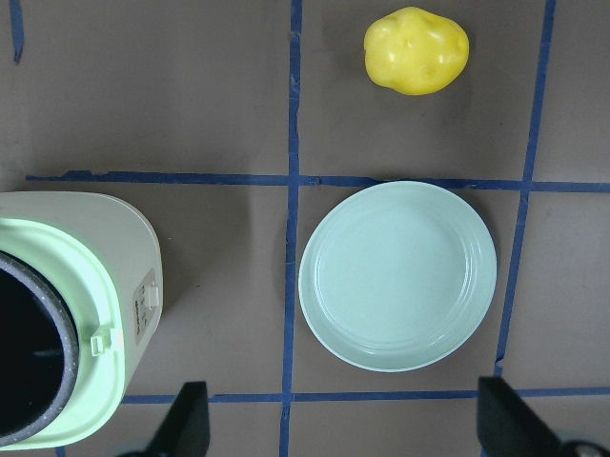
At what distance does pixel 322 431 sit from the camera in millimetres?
497

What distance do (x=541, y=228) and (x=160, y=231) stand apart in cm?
39.0

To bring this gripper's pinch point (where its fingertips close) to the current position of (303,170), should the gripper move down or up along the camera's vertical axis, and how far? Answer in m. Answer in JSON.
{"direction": "up", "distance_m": 0.113}

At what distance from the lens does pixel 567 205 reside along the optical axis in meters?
0.46

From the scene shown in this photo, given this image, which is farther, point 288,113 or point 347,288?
point 347,288

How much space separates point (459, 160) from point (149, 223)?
11.98 inches

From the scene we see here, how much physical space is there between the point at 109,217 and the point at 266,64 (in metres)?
0.19

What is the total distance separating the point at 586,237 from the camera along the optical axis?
1.532 feet

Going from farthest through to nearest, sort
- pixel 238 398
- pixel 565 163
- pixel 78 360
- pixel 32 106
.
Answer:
pixel 238 398, pixel 565 163, pixel 32 106, pixel 78 360

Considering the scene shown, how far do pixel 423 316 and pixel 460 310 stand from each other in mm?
39

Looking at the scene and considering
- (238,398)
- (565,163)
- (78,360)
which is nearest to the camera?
(78,360)

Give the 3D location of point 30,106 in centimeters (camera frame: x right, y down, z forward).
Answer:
(-25.4, -10.8, 39.6)

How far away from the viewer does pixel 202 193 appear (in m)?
0.42

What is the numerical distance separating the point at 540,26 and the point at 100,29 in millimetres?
403

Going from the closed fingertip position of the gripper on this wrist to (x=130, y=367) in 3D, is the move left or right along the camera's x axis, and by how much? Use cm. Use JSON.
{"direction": "left", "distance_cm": 13.4}

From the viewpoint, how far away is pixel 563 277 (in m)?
0.48

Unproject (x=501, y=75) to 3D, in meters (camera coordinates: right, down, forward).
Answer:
(0.183, -0.144, 0.421)

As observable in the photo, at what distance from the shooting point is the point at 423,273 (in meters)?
0.46

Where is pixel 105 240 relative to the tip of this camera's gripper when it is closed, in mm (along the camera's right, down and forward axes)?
(-149, -50, 136)

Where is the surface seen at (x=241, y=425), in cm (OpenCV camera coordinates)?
(-7.7, 22.1, 48.7)

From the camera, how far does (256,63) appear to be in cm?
40.2

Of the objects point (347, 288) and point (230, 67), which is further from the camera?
point (347, 288)

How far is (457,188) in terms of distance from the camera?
444mm

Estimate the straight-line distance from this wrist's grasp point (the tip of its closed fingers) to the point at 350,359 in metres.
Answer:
0.31

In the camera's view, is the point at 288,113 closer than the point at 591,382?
Yes

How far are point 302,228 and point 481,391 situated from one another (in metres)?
0.31

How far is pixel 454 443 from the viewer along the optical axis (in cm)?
51.5
